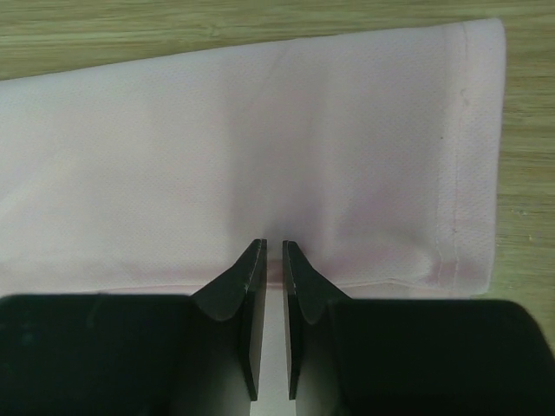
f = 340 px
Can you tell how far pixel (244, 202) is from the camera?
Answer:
It's 15.8 cm away.
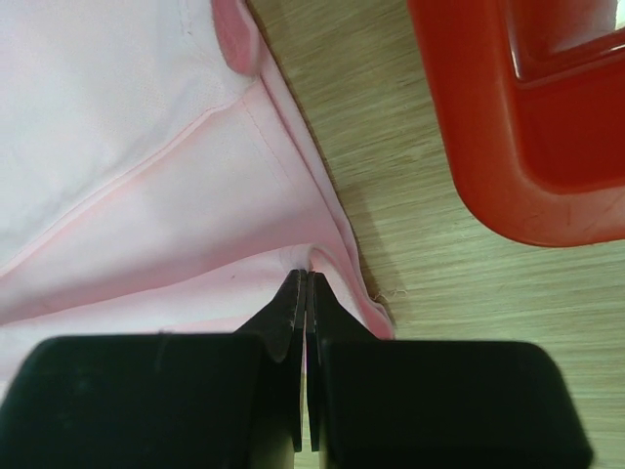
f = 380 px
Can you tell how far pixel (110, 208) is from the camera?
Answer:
It's 22.7 cm away.
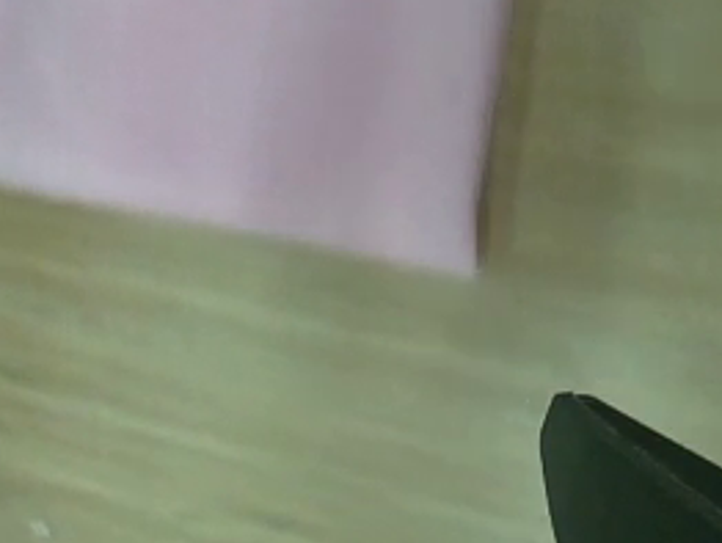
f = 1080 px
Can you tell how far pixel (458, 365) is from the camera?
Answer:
It's 27.0 cm away.
